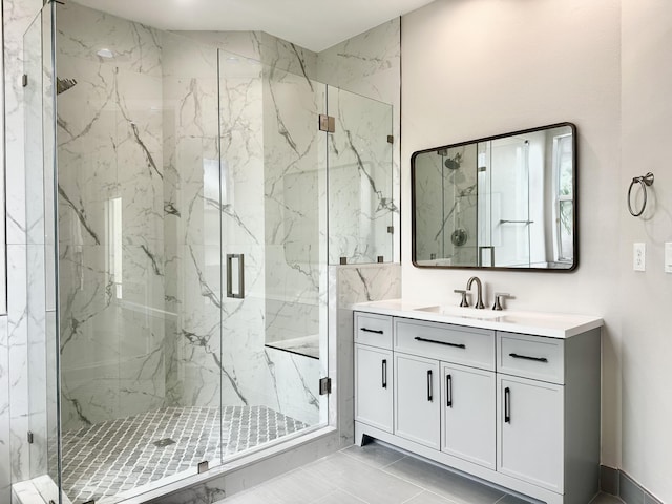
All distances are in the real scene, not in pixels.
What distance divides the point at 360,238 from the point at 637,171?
5.33 ft

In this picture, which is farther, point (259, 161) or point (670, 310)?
point (259, 161)

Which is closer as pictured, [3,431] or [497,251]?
[3,431]

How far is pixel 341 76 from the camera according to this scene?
12.7 feet

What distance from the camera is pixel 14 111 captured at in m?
2.29

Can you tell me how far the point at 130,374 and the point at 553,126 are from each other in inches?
99.6

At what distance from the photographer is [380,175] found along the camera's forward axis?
134 inches

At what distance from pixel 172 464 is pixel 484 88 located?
2723 mm

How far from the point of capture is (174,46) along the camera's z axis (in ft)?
8.36

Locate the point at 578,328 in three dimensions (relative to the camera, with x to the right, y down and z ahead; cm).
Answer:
(110, 35, 219)

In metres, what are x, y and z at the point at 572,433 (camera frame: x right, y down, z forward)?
(1.07, 0.82, 2.18)

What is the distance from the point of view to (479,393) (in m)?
2.40

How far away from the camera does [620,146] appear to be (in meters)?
2.38

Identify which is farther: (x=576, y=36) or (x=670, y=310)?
(x=576, y=36)

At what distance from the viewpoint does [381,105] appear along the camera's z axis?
3430 mm

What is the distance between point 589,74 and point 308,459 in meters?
2.59

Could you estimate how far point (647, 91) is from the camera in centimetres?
220

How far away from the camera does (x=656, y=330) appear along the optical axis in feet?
7.05

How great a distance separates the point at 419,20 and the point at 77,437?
3.20m

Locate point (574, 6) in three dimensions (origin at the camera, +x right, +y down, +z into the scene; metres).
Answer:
(1.26, -1.30, 2.55)

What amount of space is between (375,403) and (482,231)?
123cm
